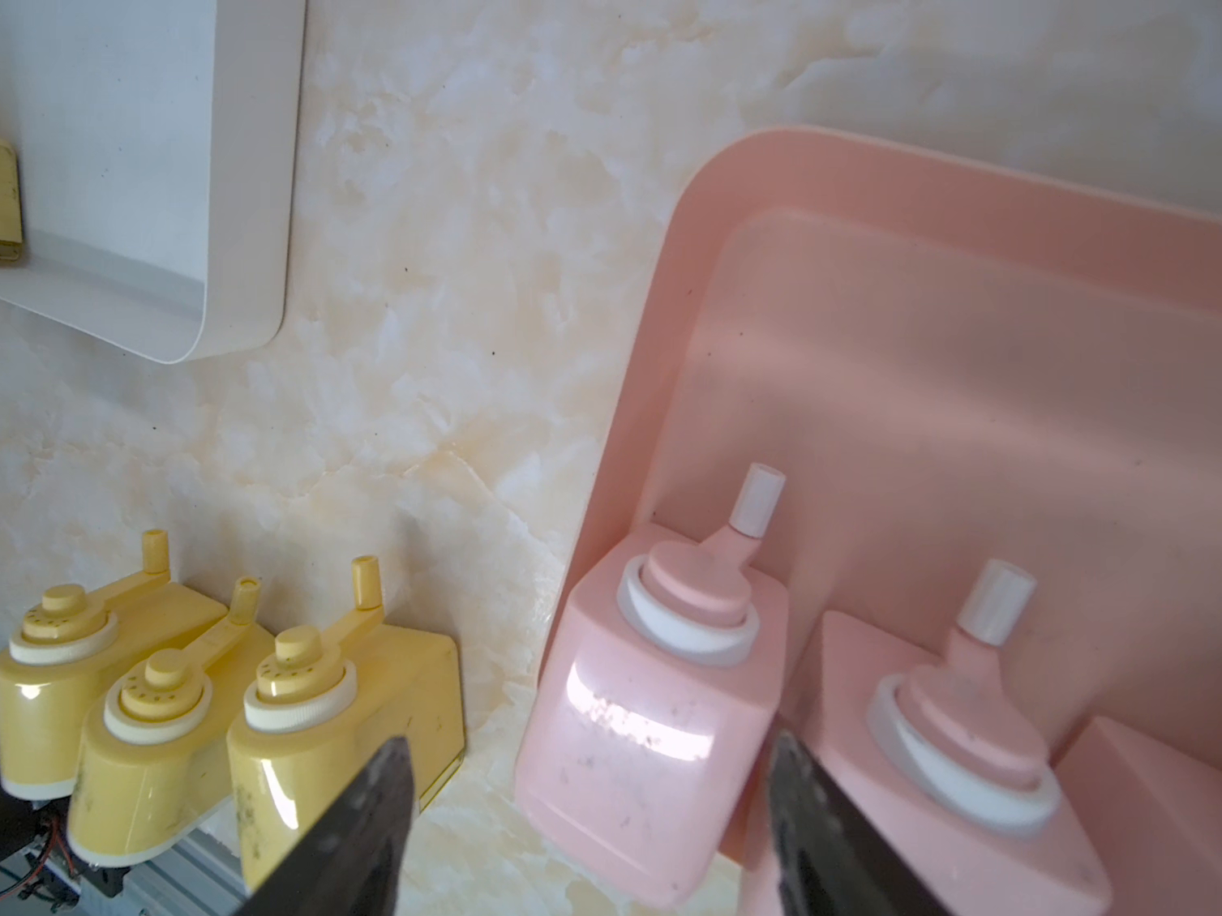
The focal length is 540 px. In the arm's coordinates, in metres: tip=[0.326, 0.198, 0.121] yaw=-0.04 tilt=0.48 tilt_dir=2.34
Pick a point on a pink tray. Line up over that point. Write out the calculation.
Pink tray: pixel (1053, 376)
Spot straight below the gripper: (639, 690)
Offset right in the picture ≈ 0.095 m
Offset up in the picture ≈ 0.067 m
Picture right, in the arm's axes = (cos(yaw), sin(yaw)) = (cos(-0.04), sin(-0.04)) = (0.999, -0.040)
Picture up, in the arm's axes = (-sin(yaw), cos(yaw)) = (0.040, 0.999)
Move = offset right × picture right + offset up × picture up = 0.095 × (0.999, -0.040) + 0.067 × (0.040, 0.999) = (0.098, 0.063) m
Target = tip + move = (0.326, 0.198) + (0.098, 0.063) = (0.424, 0.261) m
Length of the move = √(0.098² + 0.063²) = 0.117 m
Already lined up (within 0.02 m)? 0.117 ≥ 0.02, so no
